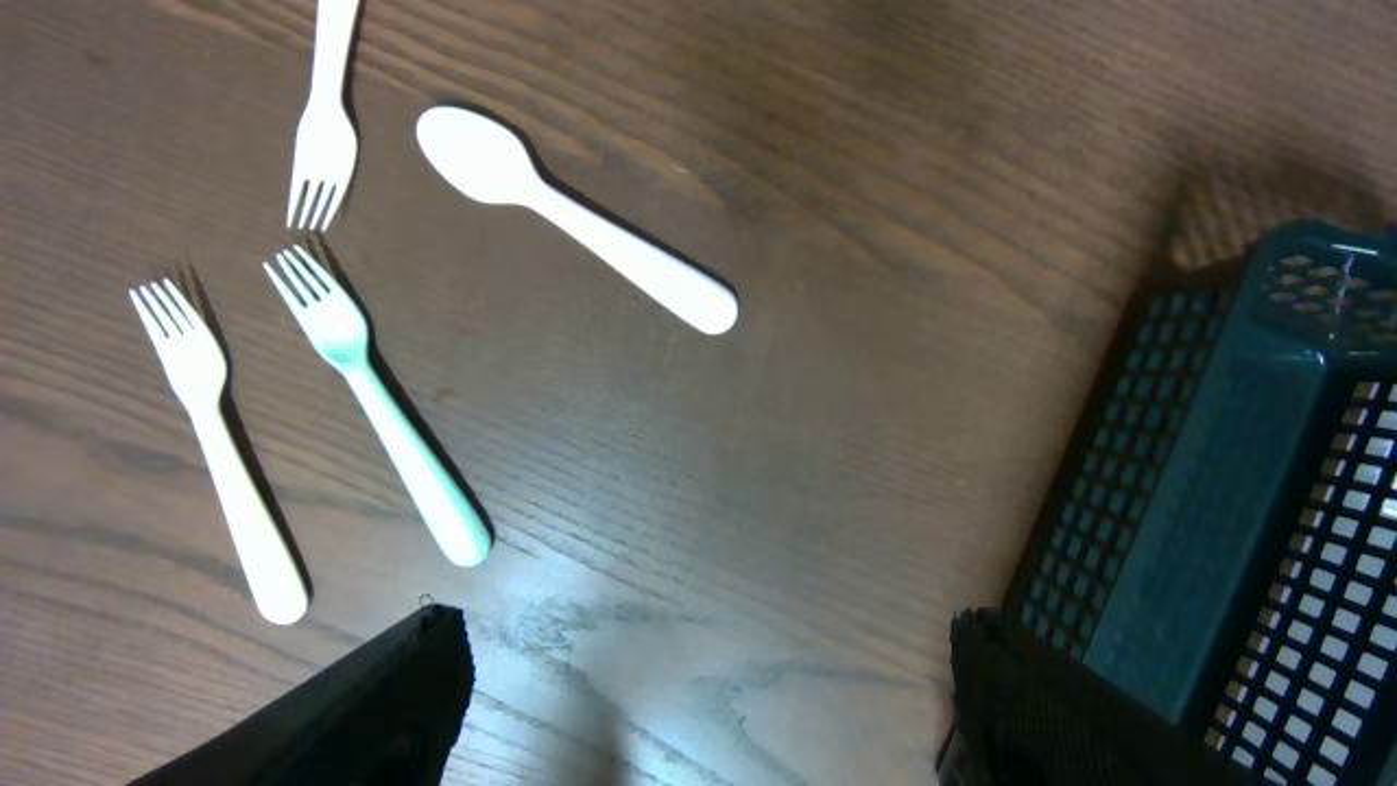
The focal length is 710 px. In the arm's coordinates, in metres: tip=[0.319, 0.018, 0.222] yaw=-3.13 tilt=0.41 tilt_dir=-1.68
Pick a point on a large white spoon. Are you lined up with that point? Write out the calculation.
Large white spoon: at (472, 149)
Where the gripper would land: (674, 442)
Gap right in the picture ≈ -0.090 m
Gap up in the picture ≈ 0.130 m
Picture right, in the arm's axes = (cos(yaw), sin(yaw)) = (cos(-3.13), sin(-3.13)) = (-1.000, -0.012)
Picture up, in the arm's axes = (-sin(yaw), cos(yaw)) = (0.012, -1.000)
Move = gap right · picture right + gap up · picture up = -0.090 · (-1.000, -0.012) + 0.130 · (0.012, -1.000) = (0.092, -0.129) m
New position = tip + move = (0.319, 0.018) + (0.092, -0.129) = (0.411, -0.111) m
Length of the move = √(0.092² + (-0.129)²) = 0.158 m
Lined up (within 0.02 m)? 0.158 ≥ 0.02, so no
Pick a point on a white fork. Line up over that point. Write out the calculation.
White fork: at (186, 346)
Where the gripper would land: (674, 442)
Gap right in the picture ≈ -0.220 m
Gap up in the picture ≈ 0.042 m
Picture right, in the arm's axes = (cos(yaw), sin(yaw)) = (cos(-3.13), sin(-3.13)) = (-1.000, -0.012)
Picture up, in the arm's axes = (-sin(yaw), cos(yaw)) = (0.012, -1.000)
Move = gap right · picture right + gap up · picture up = -0.220 · (-1.000, -0.012) + 0.042 · (0.012, -1.000) = (0.221, -0.039) m
New position = tip + move = (0.319, 0.018) + (0.221, -0.039) = (0.540, -0.021) m
Length of the move = √(0.221² + (-0.039)²) = 0.224 m
Lined up before the move (within 0.02 m)? 0.224 ≥ 0.02, so no
